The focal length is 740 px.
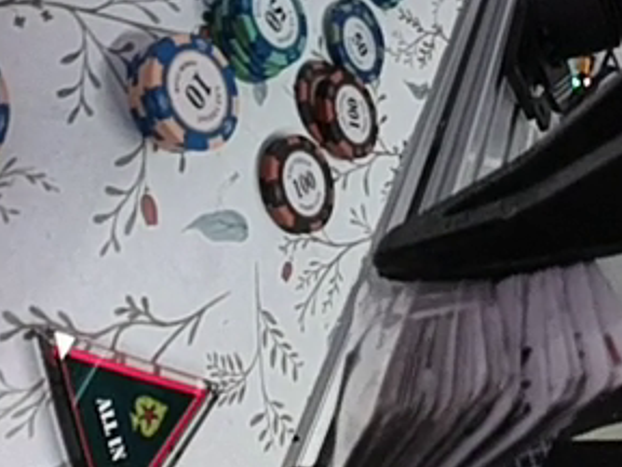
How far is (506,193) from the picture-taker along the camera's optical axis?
0.376 ft

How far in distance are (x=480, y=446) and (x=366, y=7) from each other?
302 millimetres

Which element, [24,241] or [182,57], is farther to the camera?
[182,57]

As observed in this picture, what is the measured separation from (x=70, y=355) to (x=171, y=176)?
0.074m

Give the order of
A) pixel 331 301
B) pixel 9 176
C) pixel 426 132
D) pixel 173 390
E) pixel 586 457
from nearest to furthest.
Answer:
pixel 586 457
pixel 9 176
pixel 173 390
pixel 331 301
pixel 426 132

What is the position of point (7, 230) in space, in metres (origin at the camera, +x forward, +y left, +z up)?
(0.193, 0.084, -0.001)

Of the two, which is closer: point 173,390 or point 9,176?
point 9,176

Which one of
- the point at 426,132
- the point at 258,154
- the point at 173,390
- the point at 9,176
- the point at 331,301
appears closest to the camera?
the point at 9,176

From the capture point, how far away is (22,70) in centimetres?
20.2

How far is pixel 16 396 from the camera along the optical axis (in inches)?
7.42

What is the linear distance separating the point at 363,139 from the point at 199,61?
108mm

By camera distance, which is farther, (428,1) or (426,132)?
(428,1)

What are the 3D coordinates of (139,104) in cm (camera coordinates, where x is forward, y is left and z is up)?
(22.8, 5.5, 4.0)

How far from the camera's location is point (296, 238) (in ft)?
0.963

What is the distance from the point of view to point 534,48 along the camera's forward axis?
21.21 inches

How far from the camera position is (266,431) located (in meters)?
0.264

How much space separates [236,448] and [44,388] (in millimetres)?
79

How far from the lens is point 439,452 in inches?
3.33

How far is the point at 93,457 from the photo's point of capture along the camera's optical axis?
200mm

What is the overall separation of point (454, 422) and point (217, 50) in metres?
0.189

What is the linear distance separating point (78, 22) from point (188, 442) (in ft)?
0.447

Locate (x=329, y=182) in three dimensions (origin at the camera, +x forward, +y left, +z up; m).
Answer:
(0.305, -0.008, 0.021)

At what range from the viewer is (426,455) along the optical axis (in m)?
0.085
